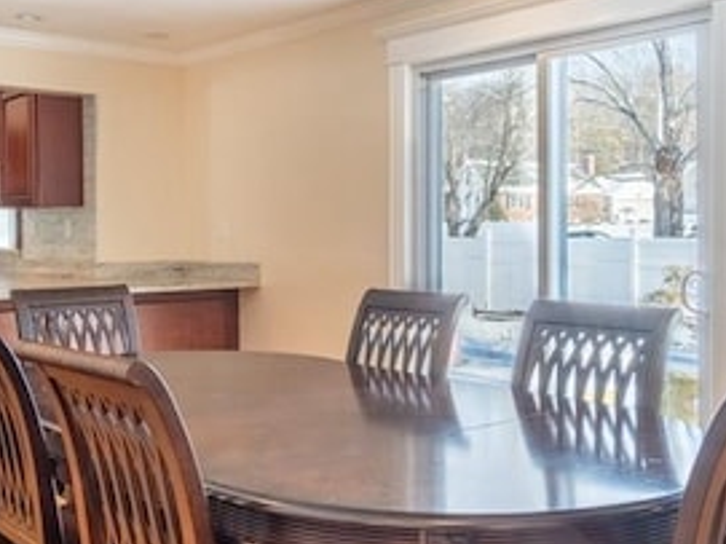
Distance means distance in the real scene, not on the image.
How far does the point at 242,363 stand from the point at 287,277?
2.15 metres

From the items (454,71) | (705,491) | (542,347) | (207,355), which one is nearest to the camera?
(705,491)

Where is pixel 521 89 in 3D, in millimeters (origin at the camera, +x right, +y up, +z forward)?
(690, 803, 4077)

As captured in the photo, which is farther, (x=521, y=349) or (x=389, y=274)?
(x=389, y=274)

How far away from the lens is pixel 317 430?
2.05 meters

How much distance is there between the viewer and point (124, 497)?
1.66 meters

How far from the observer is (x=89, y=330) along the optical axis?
3097mm

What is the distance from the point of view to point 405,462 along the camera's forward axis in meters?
1.79

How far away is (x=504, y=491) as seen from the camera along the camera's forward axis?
5.26 feet

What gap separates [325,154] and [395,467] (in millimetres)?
3266

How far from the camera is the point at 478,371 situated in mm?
4309

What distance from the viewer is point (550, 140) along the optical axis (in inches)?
155

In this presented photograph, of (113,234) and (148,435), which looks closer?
(148,435)

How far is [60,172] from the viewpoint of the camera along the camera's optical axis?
5.52 meters

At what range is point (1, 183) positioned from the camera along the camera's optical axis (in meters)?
5.81

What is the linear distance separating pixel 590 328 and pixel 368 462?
968mm

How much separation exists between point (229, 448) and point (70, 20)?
360 centimetres

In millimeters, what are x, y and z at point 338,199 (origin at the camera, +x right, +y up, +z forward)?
(-129, 377, 4781)

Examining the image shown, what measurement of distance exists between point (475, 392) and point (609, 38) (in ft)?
5.94

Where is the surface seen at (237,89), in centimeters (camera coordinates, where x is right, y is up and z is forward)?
(-75, 108, 541)

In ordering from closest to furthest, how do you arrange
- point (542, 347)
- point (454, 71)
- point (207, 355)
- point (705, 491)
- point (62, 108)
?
point (705, 491), point (542, 347), point (207, 355), point (454, 71), point (62, 108)

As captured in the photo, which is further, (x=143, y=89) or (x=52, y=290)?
(x=143, y=89)

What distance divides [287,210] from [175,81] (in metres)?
1.35
